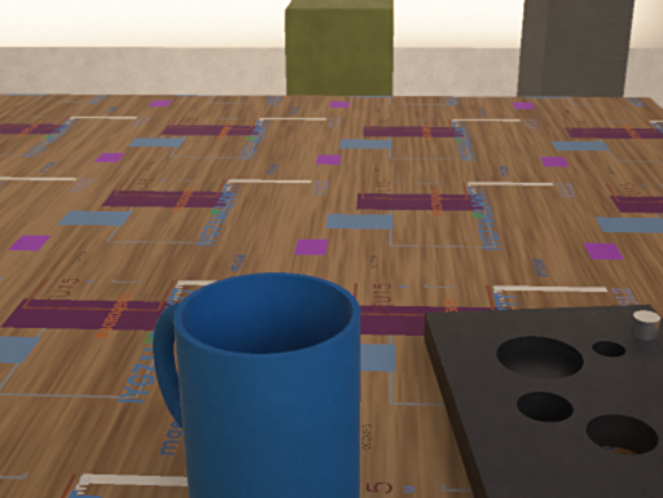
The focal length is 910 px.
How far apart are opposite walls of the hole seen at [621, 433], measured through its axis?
3.3 centimeters
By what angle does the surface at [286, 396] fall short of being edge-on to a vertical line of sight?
0 deg
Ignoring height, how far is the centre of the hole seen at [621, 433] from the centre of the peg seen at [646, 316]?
10.5 centimeters
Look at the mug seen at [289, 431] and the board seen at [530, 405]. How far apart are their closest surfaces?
5.3 centimeters
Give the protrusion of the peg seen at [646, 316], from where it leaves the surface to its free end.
1.1 centimeters
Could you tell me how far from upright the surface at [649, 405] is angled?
90 deg
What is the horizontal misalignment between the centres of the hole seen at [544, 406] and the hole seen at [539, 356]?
4.9 centimeters
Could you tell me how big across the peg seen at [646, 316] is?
1.4 centimeters
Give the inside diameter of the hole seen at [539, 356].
4.7 centimeters
